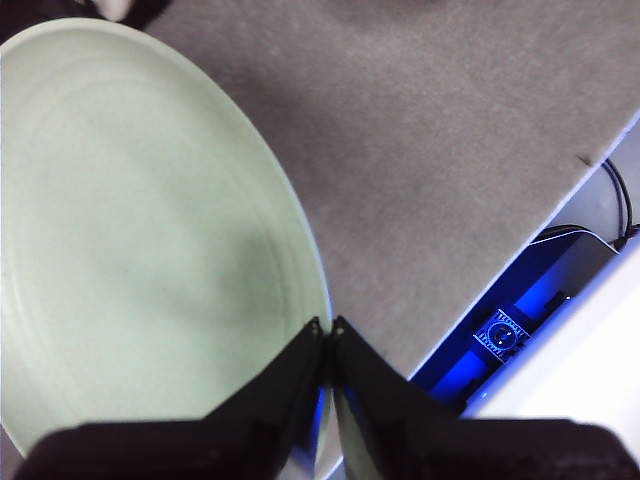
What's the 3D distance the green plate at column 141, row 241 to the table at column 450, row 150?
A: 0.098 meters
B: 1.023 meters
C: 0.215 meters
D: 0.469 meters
C

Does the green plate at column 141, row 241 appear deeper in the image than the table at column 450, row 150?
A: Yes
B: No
B

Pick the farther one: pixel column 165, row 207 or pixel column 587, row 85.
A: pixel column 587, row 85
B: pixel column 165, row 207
A

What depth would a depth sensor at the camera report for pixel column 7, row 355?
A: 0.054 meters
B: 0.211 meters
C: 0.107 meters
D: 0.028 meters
B

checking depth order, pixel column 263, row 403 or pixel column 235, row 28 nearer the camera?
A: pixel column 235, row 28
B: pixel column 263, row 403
B

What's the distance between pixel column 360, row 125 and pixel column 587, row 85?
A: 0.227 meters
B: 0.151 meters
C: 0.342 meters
B

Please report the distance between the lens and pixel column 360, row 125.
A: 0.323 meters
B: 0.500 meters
A

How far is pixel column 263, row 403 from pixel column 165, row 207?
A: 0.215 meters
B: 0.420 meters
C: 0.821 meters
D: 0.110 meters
D

